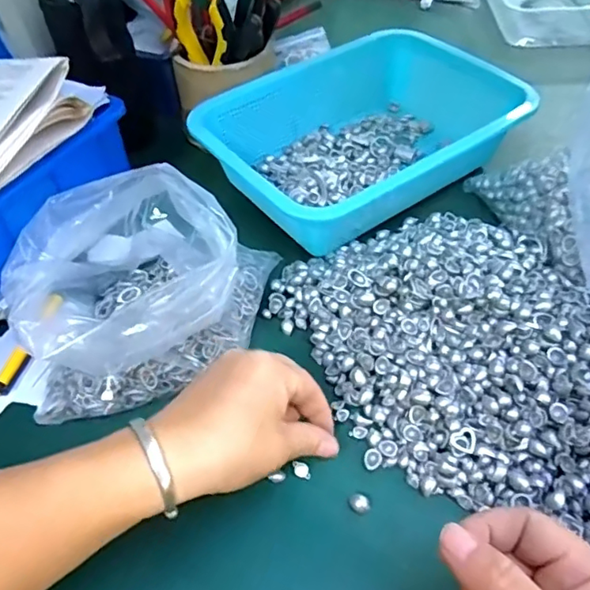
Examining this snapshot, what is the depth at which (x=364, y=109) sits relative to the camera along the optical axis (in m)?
0.588

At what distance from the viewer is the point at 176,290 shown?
1.093 feet

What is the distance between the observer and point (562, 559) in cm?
22.7

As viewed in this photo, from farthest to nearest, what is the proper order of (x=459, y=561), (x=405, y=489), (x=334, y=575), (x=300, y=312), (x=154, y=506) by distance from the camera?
(x=300, y=312) > (x=405, y=489) > (x=334, y=575) > (x=154, y=506) > (x=459, y=561)

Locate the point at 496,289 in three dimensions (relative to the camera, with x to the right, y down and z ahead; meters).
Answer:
(0.134, -0.004, 0.371)

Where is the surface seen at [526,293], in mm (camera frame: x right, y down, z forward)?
(152, -1, 367)

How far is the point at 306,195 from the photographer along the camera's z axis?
0.496 meters

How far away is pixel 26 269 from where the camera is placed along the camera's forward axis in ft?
1.233

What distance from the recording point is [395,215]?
477 mm

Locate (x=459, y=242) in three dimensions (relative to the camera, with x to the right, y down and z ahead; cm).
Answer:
(12.3, -3.9, 41.7)

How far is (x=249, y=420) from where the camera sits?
0.289m

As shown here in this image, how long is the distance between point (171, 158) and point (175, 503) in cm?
39.9

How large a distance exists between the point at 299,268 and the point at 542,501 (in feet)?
0.750

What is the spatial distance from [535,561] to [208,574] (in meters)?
0.162

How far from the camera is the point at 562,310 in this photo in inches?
14.04

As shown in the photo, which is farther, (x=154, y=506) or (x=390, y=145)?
(x=390, y=145)

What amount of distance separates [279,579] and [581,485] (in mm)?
174

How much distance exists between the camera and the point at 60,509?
10.15 inches

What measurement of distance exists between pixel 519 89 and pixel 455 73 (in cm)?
6.9

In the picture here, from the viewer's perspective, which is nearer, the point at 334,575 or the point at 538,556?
the point at 538,556

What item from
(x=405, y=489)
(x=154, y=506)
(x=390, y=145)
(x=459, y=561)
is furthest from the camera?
(x=390, y=145)

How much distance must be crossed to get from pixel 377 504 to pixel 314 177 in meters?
0.298

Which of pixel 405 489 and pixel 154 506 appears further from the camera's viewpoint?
pixel 405 489
